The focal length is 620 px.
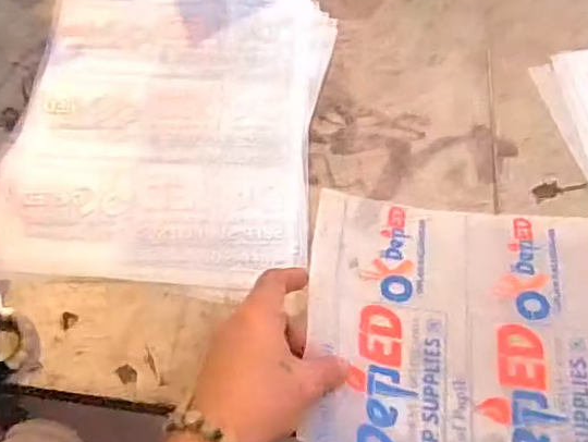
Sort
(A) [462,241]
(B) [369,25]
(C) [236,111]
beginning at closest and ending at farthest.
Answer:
(A) [462,241]
(C) [236,111]
(B) [369,25]

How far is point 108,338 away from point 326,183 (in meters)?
0.23

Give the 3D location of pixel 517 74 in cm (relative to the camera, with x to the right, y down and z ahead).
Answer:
(22.1, -14.6, 63.2)

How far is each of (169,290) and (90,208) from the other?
0.10m

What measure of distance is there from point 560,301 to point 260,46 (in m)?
0.36

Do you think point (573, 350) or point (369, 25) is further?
point (369, 25)

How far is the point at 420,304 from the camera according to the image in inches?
19.55

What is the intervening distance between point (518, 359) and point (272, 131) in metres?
0.28

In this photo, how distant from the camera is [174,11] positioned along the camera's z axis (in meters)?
0.64

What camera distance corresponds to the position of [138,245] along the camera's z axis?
0.50 m

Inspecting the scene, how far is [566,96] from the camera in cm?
60.9

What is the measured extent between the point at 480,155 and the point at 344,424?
0.29 m

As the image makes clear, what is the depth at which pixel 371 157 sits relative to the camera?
1.897ft

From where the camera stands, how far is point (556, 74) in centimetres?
62.5

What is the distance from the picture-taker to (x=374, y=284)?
0.50m

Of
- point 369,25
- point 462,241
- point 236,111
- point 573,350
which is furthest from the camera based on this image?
point 369,25

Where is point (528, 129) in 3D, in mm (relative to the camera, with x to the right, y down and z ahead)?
(217, -86, 595)

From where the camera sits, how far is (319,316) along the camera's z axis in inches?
18.35

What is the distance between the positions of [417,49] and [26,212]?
1.367 ft

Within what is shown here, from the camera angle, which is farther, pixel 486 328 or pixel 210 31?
pixel 210 31

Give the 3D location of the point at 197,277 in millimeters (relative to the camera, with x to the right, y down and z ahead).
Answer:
(-79, 45, 498)

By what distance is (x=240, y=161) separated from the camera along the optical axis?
21.74 inches

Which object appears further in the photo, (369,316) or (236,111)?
(236,111)
